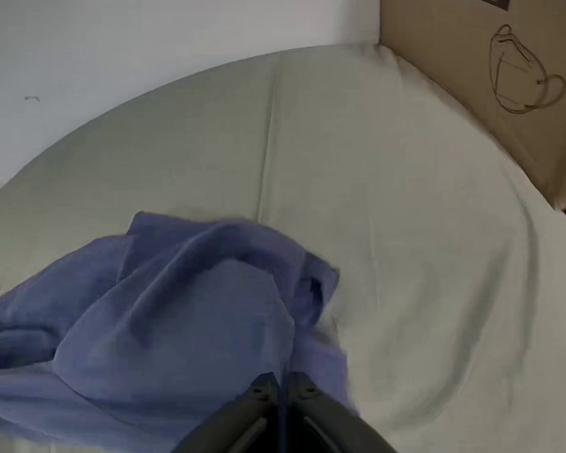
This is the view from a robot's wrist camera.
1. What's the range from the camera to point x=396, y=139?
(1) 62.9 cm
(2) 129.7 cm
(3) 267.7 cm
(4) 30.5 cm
(4) 30.5 cm
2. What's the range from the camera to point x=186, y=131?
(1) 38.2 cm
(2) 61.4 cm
(1) 38.2 cm
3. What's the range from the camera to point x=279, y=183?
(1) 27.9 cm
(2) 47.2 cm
(1) 27.9 cm
